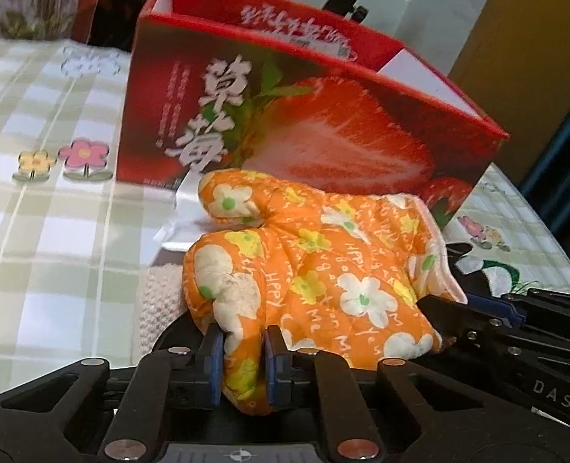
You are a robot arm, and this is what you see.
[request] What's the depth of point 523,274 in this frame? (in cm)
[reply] 40.9 cm
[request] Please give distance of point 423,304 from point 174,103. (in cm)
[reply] 19.9 cm
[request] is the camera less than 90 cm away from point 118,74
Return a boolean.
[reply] true
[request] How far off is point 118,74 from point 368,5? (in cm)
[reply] 110.0 cm
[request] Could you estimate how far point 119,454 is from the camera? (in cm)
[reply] 5.4 cm
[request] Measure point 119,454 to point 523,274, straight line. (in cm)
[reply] 47.3 cm
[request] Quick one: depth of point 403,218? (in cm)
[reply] 23.6 cm
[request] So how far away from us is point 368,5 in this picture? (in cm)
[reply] 118.7 cm
